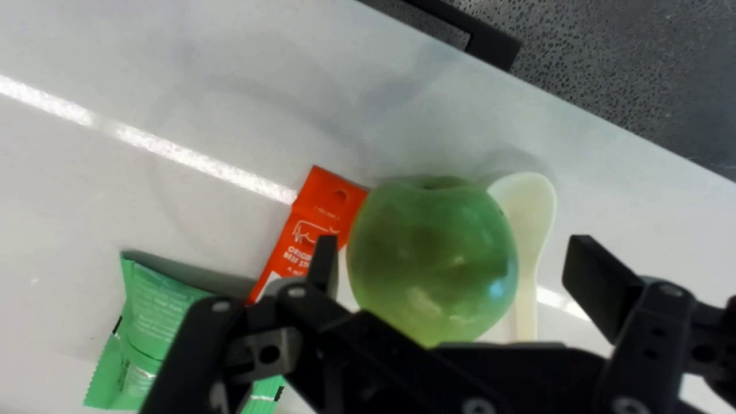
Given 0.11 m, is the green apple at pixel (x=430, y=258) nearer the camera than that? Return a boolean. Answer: False
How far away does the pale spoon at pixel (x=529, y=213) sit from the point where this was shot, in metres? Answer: 0.199
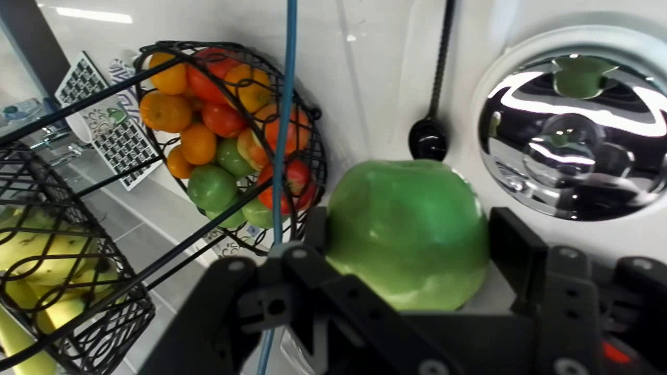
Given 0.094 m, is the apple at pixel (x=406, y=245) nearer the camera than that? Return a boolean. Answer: False
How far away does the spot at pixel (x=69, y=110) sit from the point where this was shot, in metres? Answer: 0.338
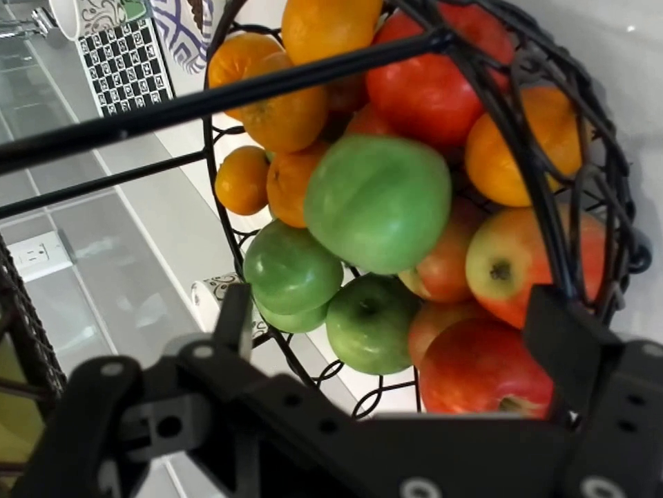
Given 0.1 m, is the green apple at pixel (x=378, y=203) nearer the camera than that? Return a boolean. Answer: False
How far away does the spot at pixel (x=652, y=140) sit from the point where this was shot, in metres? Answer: 0.240
